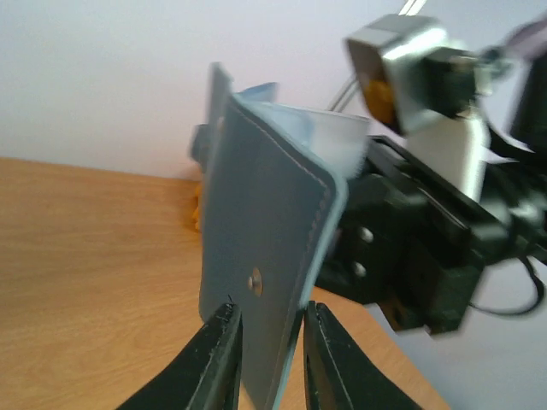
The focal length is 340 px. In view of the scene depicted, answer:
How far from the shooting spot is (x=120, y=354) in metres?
0.384

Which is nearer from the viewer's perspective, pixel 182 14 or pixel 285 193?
pixel 285 193

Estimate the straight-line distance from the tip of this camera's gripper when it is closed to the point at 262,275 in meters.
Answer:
0.018

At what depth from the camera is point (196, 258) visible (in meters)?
0.590

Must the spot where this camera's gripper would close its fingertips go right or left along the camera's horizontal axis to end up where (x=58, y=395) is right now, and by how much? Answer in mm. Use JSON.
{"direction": "left", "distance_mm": 205}

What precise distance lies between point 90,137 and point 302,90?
485 millimetres

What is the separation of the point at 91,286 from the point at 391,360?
0.594 m

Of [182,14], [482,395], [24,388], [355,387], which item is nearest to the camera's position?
[355,387]

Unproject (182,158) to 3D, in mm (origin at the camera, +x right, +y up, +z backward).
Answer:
(-195, 97, -738)

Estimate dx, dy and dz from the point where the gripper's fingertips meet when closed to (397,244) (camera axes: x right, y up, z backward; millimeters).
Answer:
(57, 15, -56)

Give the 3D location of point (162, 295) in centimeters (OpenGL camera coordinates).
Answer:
(-15.7, -13.6, -48.5)

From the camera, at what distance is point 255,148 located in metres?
0.104

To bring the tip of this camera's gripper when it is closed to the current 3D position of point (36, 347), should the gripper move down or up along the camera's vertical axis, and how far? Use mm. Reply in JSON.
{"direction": "down", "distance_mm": 115}

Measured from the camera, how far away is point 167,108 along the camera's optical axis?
63.2 cm

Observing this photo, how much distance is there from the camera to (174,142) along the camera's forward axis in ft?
2.284

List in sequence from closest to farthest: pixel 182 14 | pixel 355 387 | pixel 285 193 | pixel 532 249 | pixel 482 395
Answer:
pixel 355 387 → pixel 285 193 → pixel 532 249 → pixel 182 14 → pixel 482 395

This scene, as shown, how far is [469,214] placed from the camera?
5.23 inches

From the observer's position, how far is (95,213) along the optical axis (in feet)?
1.757

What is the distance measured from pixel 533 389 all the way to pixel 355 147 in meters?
0.784

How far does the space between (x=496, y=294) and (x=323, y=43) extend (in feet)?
2.147

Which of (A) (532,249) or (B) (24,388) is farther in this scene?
(B) (24,388)

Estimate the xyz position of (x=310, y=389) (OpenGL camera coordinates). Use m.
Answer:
(0.010, -0.045, -0.081)

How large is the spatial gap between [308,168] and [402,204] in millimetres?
74

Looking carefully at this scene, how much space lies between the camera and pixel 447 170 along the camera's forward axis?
0.151 metres

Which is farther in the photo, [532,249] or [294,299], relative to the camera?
[532,249]

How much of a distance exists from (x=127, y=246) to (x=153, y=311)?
4.73 inches

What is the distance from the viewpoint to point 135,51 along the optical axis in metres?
0.527
